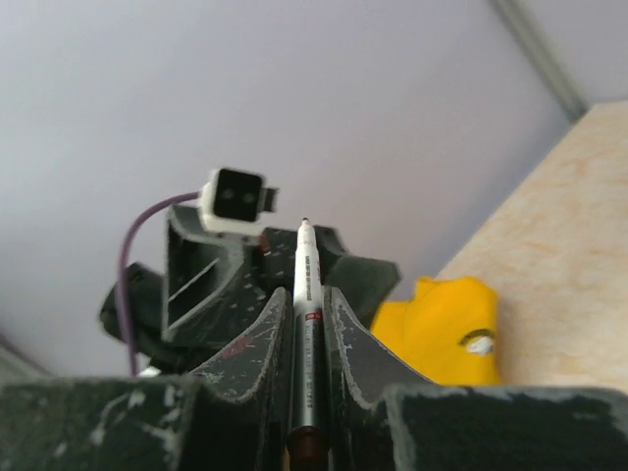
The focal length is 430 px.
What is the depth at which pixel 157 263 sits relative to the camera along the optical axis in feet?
2.330

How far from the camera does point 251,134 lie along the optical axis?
2.329 feet

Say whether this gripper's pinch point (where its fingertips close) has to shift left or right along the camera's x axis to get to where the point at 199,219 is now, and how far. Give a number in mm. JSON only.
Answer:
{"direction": "left", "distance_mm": 80}

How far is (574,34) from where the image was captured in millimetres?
711

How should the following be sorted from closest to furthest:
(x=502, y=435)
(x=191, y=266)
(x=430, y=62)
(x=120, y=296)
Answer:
(x=502, y=435) → (x=191, y=266) → (x=120, y=296) → (x=430, y=62)

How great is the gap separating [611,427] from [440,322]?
0.581 metres

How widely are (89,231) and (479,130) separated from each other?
2.334ft

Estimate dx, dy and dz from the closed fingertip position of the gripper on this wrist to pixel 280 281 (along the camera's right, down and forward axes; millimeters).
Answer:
(-24, 12, 159)

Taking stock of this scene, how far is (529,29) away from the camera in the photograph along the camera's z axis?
2.508ft

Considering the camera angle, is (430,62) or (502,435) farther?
(430,62)

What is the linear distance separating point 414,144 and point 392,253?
20.7cm

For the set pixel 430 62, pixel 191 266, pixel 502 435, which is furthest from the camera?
pixel 430 62

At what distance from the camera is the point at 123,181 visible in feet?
2.225

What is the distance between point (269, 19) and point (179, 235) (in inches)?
20.71

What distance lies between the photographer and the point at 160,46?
0.654 m

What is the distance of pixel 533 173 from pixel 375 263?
0.650 meters

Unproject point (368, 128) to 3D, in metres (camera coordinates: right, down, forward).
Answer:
(0.097, -0.191, 0.753)

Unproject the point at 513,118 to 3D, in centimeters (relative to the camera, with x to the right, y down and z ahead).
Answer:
(38.9, -22.8, 81.4)

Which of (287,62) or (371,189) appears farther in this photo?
(371,189)

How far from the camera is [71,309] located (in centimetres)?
69.7

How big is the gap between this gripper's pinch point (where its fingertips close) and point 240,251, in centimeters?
7.1

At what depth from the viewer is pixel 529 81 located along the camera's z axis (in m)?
0.808

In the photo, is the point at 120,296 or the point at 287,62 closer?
the point at 120,296

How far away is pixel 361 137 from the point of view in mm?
753

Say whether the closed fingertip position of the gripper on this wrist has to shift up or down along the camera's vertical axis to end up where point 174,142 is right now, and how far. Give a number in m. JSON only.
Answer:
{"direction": "up", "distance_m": 0.170}

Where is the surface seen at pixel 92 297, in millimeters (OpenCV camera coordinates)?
(-364, 103, 701)

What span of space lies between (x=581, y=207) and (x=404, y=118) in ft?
1.063
